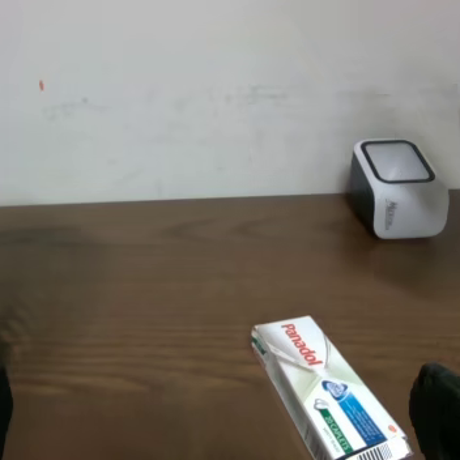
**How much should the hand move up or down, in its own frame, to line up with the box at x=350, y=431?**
down by 14.4 centimetres

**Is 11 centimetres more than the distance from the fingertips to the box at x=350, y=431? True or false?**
false

